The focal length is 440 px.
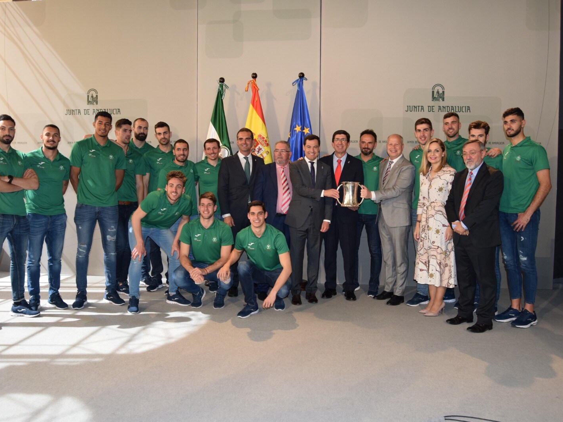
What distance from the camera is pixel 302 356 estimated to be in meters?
2.76

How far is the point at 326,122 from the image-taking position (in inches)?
197

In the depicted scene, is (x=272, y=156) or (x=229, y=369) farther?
(x=272, y=156)

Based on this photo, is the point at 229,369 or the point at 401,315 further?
the point at 401,315

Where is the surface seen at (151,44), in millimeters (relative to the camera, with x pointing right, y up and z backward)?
(-1545, 1983, -5210)

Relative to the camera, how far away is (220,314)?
143 inches

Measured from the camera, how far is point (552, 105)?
476 cm

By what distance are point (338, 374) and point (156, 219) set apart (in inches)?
81.8

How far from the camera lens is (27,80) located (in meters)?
5.34

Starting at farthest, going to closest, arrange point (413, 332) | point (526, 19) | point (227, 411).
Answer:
1. point (526, 19)
2. point (413, 332)
3. point (227, 411)

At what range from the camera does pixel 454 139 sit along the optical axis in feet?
13.6

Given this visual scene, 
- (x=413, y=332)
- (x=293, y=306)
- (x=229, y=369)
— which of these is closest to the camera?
(x=229, y=369)

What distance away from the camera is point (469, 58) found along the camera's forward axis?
192 inches

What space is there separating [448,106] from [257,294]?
9.70 ft

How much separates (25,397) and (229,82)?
12.7 feet

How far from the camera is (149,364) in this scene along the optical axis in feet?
8.57

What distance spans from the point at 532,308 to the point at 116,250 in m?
3.55

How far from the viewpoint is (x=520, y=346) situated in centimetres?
297

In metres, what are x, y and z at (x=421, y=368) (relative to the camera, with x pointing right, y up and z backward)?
(0.82, -0.93, -2.60)

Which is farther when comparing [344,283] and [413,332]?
[344,283]

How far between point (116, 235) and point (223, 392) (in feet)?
6.90

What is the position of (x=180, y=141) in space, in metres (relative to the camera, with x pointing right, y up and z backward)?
(-1.00, 0.69, -4.33)

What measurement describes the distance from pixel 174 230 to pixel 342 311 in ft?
5.45
